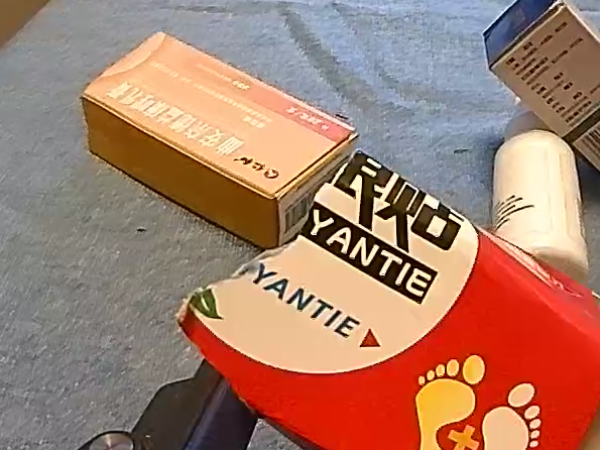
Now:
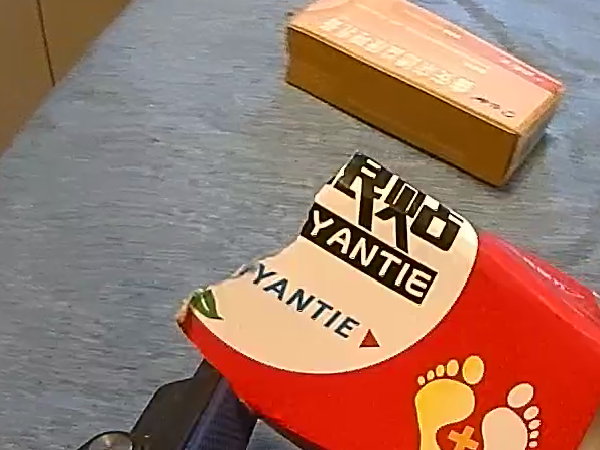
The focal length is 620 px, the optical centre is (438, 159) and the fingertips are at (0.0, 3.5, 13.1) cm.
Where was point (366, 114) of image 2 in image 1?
[151, 181]
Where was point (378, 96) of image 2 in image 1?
[157, 163]
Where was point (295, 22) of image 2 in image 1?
[88, 91]
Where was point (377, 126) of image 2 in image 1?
[164, 194]
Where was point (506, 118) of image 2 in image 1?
[267, 180]
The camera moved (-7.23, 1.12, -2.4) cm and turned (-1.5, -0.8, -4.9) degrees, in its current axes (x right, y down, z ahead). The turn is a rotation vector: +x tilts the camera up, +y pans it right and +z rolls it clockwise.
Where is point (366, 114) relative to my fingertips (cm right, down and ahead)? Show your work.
In image 1: (151, 181)
Lens distortion: too large to triangulate
Depth by eye ≈ 23.0 cm
Right of the camera = (x − centre x) × depth ÷ focal length = (366 − 438) × 23.0 ÷ 620 = -2.7 cm
Down from the camera = (y − centre y) × depth ÷ focal length = (114 − 159) × 23.0 ÷ 620 = -1.7 cm
From the fingertips = (right, down, depth) − fingertips = (-2.7, -1.7, 23.0) − (0.0, 3.5, 13.1) = (-2.7, -5.2, 9.9) cm
Between the fingers? no
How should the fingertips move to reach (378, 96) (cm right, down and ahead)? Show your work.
In image 1: (157, 163)
Lens distortion: too large to triangulate
Depth by eye ≈ 22.4 cm
Right of the camera = (x − centre x) × depth ÷ focal length = (378 − 438) × 22.4 ÷ 620 = -2.2 cm
Down from the camera = (y − centre y) × depth ÷ focal length = (96 − 159) × 22.4 ÷ 620 = -2.3 cm
From the fingertips = (right, down, depth) − fingertips = (-2.2, -2.3, 22.4) − (0.0, 3.5, 13.1) = (-2.2, -5.8, 9.3) cm
Between the fingers? no
